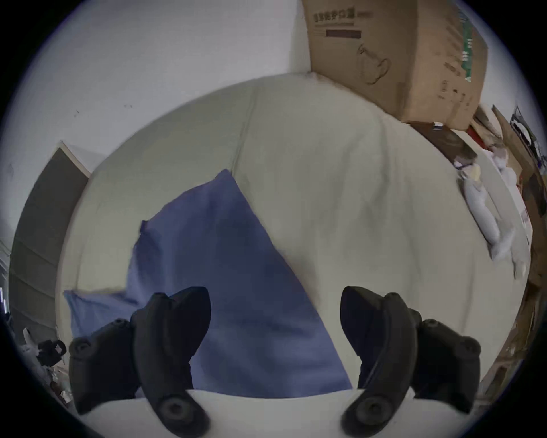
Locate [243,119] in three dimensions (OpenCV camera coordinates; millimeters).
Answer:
(-68, -225, 319)

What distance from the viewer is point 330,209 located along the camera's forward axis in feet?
0.590

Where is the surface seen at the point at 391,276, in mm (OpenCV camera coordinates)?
(123, 59, 132)

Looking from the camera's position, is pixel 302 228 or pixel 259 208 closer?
pixel 302 228

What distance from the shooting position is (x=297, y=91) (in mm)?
385

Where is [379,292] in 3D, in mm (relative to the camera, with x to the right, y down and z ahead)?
(105, 73, 127)

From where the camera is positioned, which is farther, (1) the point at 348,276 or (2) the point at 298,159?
(2) the point at 298,159

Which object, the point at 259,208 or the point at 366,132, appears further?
the point at 366,132

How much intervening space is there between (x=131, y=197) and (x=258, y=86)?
54.9 cm

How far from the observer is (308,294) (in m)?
0.140

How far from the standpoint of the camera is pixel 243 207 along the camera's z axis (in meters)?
0.196

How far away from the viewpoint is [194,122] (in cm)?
37.5

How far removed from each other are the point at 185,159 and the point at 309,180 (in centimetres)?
24.4

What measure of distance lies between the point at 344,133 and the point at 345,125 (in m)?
0.031

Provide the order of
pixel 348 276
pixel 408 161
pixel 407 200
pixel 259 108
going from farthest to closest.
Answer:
1. pixel 259 108
2. pixel 408 161
3. pixel 407 200
4. pixel 348 276

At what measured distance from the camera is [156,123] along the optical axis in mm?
503

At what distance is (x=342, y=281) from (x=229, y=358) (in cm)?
13.5

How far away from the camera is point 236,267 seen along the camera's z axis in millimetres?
161

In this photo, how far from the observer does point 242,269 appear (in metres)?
0.159

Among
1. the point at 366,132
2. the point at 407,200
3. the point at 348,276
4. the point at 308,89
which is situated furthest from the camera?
the point at 308,89

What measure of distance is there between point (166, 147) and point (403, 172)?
0.511 meters

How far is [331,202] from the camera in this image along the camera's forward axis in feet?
0.603

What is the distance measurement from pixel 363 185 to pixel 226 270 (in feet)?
0.645
